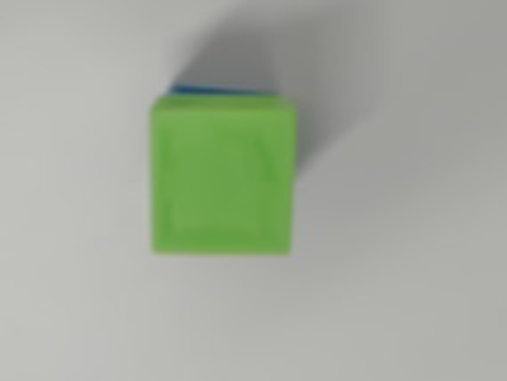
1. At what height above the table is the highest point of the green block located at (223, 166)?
It reaches 10.4 cm.
